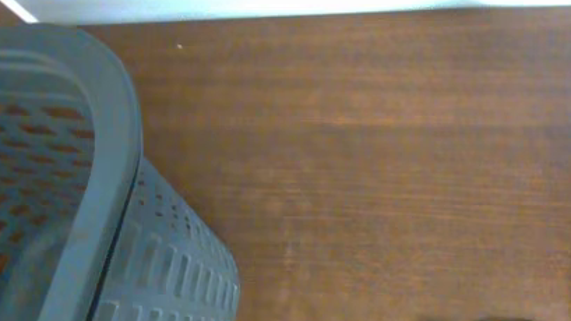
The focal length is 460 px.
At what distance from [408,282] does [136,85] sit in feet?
1.318

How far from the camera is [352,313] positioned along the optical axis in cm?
40.9

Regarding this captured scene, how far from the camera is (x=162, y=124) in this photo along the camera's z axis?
1.815 feet

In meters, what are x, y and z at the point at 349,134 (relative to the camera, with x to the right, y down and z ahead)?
(0.070, -0.027, 0.485)

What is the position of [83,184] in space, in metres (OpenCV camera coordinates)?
(-0.171, 0.022, 0.412)

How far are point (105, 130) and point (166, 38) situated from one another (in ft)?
1.426

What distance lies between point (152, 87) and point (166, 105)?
0.115ft

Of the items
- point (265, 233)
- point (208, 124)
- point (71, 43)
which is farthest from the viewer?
point (208, 124)

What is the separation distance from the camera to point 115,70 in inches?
8.27

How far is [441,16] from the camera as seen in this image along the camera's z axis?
1.687 feet

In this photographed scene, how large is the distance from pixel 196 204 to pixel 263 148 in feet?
0.305

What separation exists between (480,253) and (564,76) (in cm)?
21.4

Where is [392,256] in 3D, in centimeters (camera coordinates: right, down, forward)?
(10.3, 9.1, 42.1)

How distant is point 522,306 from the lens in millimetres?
371

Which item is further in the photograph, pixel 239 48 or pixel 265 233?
pixel 239 48

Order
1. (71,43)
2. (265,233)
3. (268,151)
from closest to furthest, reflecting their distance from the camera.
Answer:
(71,43), (265,233), (268,151)

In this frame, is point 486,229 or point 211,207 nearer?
point 486,229

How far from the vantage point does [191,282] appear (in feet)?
1.047

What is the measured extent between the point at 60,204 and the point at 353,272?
11.53 inches

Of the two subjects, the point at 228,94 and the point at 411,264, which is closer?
the point at 411,264

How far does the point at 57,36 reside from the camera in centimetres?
22.5

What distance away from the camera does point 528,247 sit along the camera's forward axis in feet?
1.278

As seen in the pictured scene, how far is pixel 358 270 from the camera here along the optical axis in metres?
0.424
